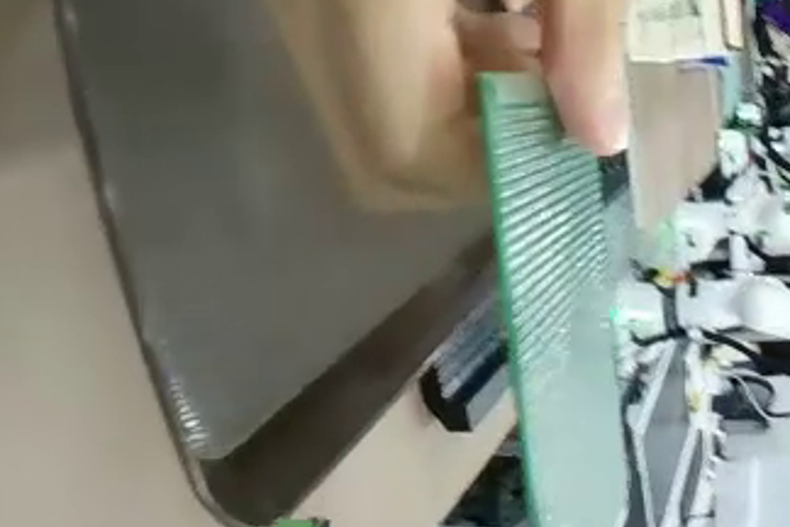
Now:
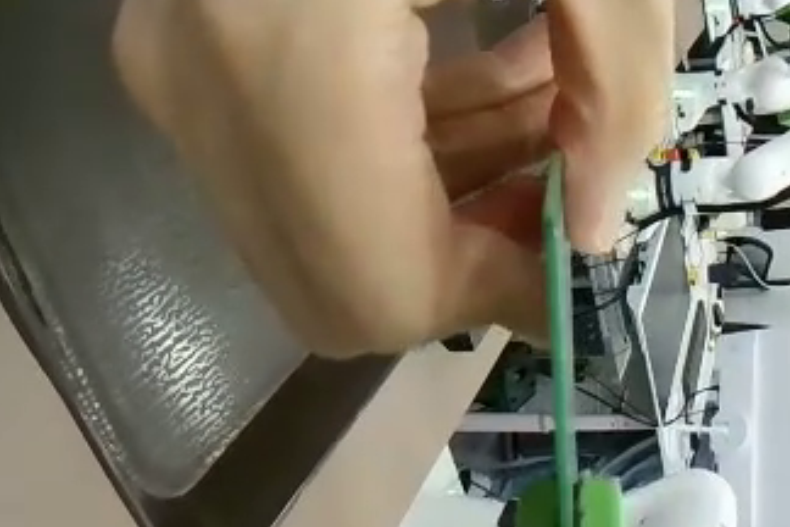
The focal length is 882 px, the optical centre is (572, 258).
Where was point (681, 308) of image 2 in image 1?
[681, 435]
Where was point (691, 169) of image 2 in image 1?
[697, 295]
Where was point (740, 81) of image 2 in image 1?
[750, 213]
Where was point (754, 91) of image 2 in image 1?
[764, 224]
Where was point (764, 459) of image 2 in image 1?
out of view
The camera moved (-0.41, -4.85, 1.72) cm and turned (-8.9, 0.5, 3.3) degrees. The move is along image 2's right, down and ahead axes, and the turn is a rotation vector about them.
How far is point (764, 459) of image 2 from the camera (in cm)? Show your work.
Same point in image 1: out of view, so can't triangulate
Depth: about 228.5 cm
